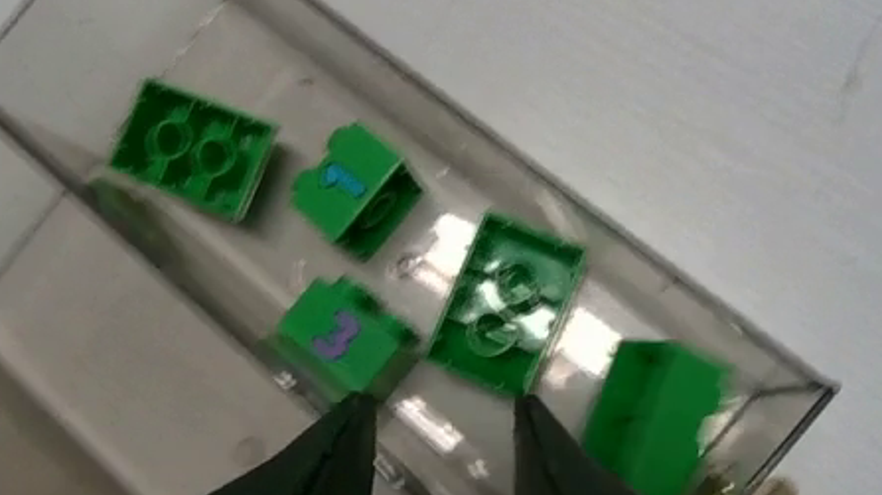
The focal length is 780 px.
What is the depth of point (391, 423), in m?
0.244
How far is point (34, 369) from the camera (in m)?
0.263
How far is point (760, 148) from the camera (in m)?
0.237
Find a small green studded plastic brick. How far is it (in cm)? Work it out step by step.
Pixel: (188, 146)
Opposite edges: (175, 195), (213, 100)
Size in the image = sqrt((213 - 175)^2 + (195 - 100)^2) = 102 px
Real size ≈ 3.2 cm
Distance from the camera = focal length * real size / size in the image = 780 * 3.2 / 102 = 24.5 cm
